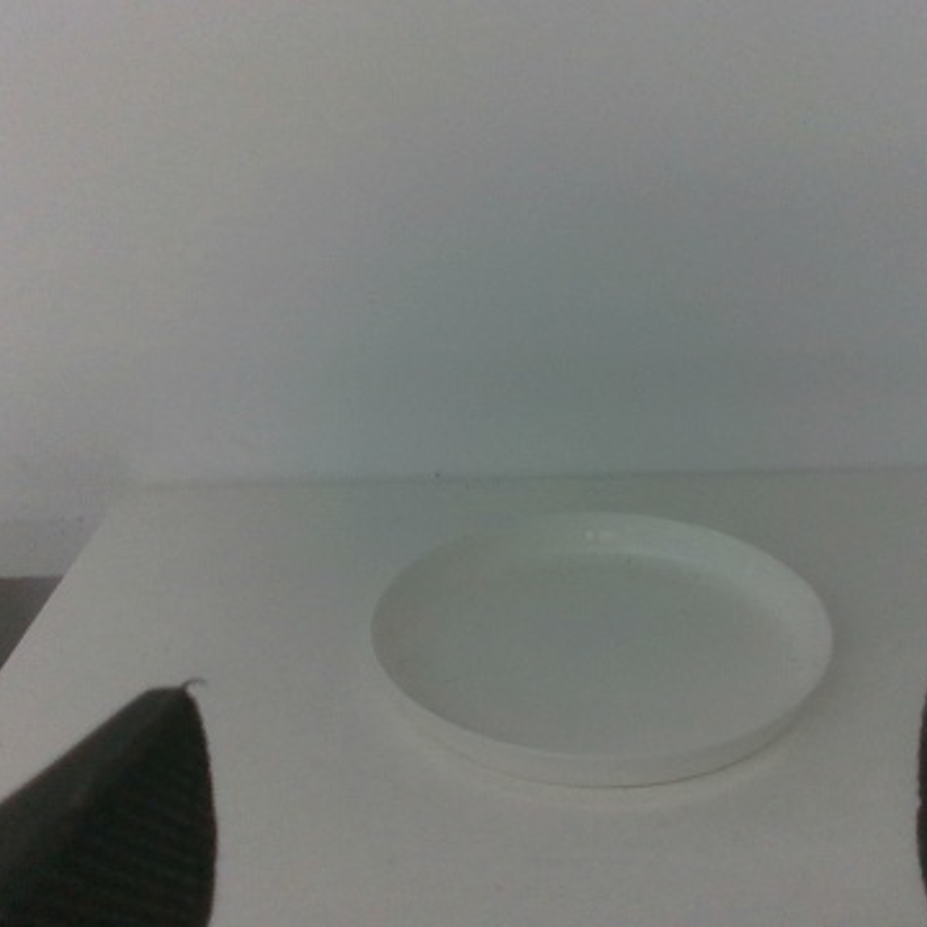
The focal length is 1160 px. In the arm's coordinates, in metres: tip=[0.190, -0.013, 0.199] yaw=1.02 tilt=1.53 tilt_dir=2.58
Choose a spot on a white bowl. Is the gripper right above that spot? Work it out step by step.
White bowl: at (601, 642)
Going straight down, the gripper lands: below the image
Gap right in the image ~ 0.030 m
Gap up in the image ~ 0.313 m
Image right, in the arm's axes = (cos(yaw), sin(yaw)) = (cos(1.02), sin(1.02)) = (0.523, 0.852)
Image up, in the arm's axes = (-sin(yaw), cos(yaw)) = (-0.852, 0.523)
Move = gap right * image right + gap up * image up = 0.030 * (0.523, 0.852) + 0.313 * (-0.852, 0.523) = (-0.251, 0.189) m
Target = tip + move = (0.190, -0.013) + (-0.251, 0.189) = (-0.061, 0.176) m
Length of the move = sqrt((-0.251)**2 + 0.189**2) = 0.314 m
Lined up (within 0.02 m)? 0.314 >= 0.02, so no
